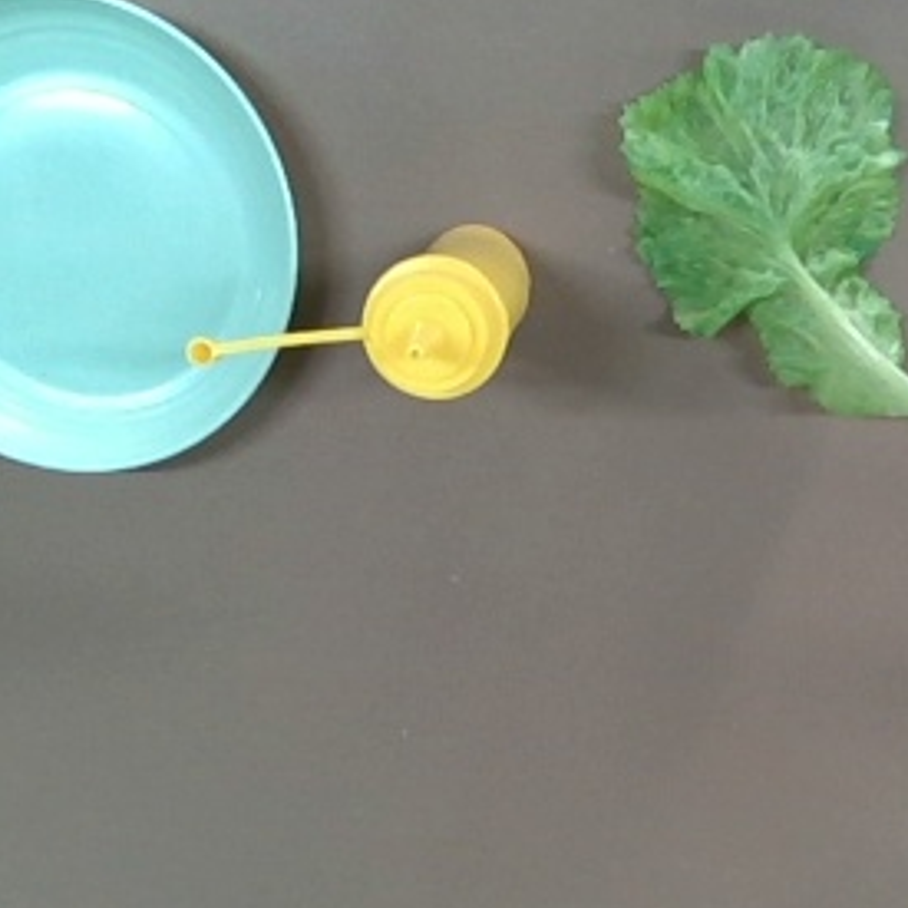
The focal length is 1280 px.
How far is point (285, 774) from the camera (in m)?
0.62
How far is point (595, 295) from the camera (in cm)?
55.2
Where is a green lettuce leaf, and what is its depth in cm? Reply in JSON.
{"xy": [761, 156], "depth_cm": 51.8}
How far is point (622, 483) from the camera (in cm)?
57.6
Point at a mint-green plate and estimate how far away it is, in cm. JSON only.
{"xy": [57, 189], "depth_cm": 54.2}
